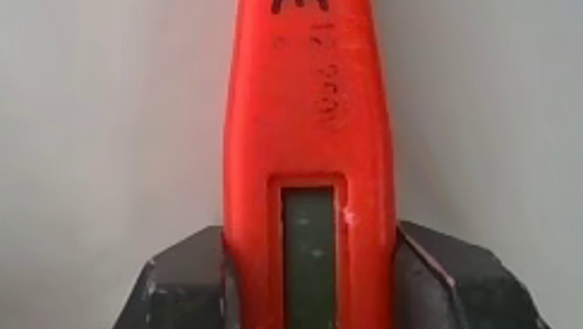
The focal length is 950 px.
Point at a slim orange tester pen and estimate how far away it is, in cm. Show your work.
Position in the image: (303, 210)
Edge pixels: (225, 181), (391, 178)
Apparent size = √((391 - 225)² + (181 - 178)²) = 166 px
Actual size ≈ 1.6 cm
Distance from the camera = focal length × actual size / apparent size = 950 × 1.6 / 166 = 9.2 cm
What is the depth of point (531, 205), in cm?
9.8
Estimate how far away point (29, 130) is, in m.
0.10
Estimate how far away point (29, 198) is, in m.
0.10
